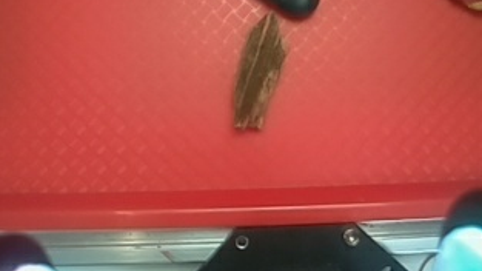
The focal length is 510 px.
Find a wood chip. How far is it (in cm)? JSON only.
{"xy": [261, 70], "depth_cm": 28.2}
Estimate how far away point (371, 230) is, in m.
0.29
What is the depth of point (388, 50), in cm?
29.9
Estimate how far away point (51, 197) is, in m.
0.28
